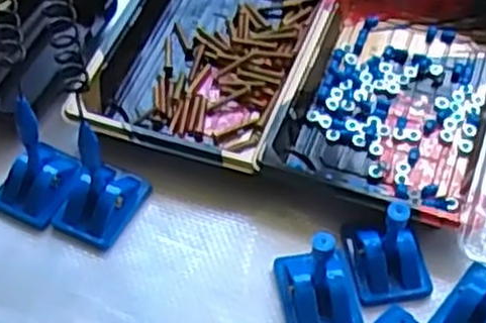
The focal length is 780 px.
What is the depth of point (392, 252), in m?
0.336
